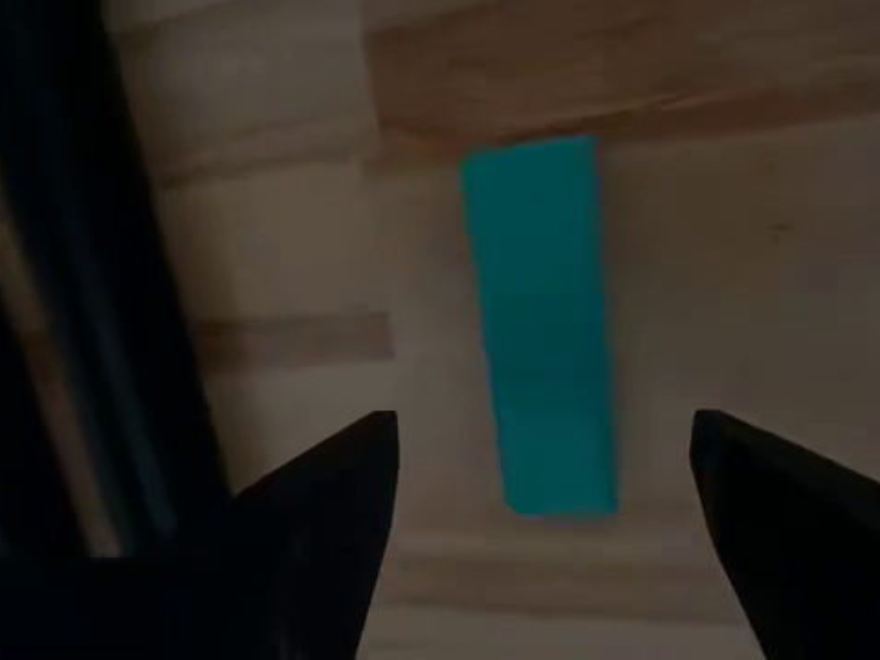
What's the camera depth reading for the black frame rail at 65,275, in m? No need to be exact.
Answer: 0.14 m.
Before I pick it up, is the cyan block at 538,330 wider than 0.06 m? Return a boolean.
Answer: False
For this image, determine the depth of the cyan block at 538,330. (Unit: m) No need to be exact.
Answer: 0.13 m.
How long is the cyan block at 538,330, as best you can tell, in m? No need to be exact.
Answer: 0.08 m.
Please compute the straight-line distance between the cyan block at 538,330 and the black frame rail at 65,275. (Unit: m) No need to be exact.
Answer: 0.12 m.
